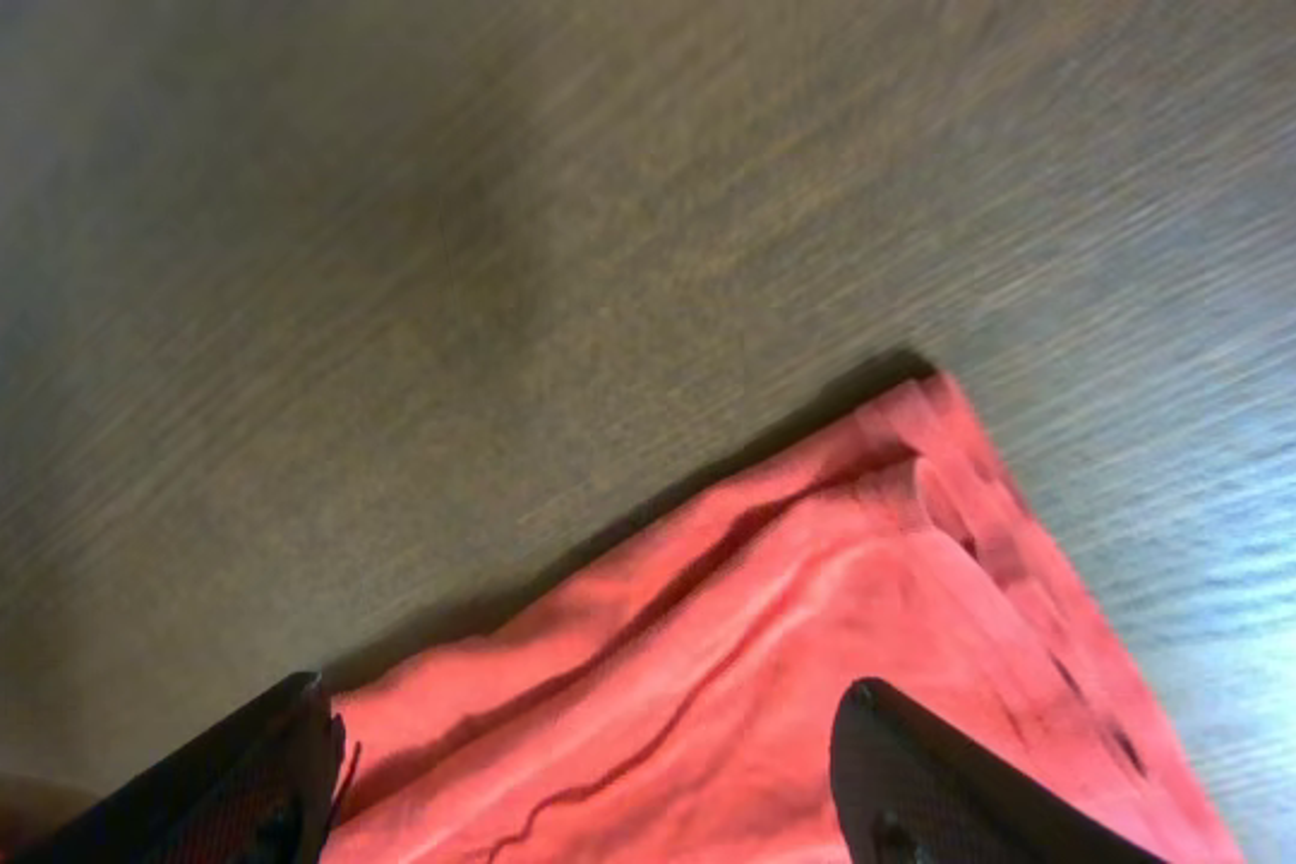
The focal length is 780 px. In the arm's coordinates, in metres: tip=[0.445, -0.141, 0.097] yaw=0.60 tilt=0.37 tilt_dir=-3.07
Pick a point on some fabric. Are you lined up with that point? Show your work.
Fabric: at (608, 733)
Spot straight below the gripper: (719, 478)
Offset right in the image: about -0.026 m
Offset up in the image: about -0.075 m
Image right, in the arm's axes = (cos(yaw), sin(yaw)) = (cos(0.60), sin(0.60)) = (0.825, 0.565)
Image up, in the arm's axes = (-sin(yaw), cos(yaw)) = (-0.565, 0.825)
Move = offset right * image right + offset up * image up = -0.026 * (0.825, 0.565) + (-0.075) * (-0.565, 0.825) = (0.021, -0.077) m
Target = tip + move = (0.445, -0.141) + (0.021, -0.077) = (0.466, -0.218) m
Length of the move = sqrt(0.021^2 + (-0.077)^2) = 0.080 m
Lined up (within 0.02 m)? 0.080 >= 0.02, so no
